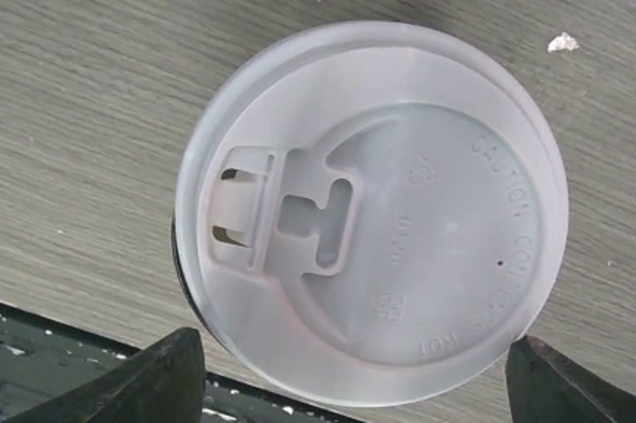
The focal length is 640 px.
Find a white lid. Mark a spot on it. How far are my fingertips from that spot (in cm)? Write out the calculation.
Where the fingertips would meet: pixel (354, 345), depth ~ 14.9 cm
White lid: pixel (372, 211), depth ~ 13.0 cm
Forward = object depth - fingertip depth = 13.0 - 14.9 = -1.9 cm
Right of the fingertips ~ 0.4 cm
Down from the fingertips ~ -2.9 cm
Straight-line distance = sqrt(forward**2 + right**2 + down**2) = sqrt((-1.9)**2 + 0.4**2 + (-2.9)**2) = 3.5 cm
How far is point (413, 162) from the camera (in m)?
0.128
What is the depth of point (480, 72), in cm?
12.8
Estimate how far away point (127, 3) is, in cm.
21.1
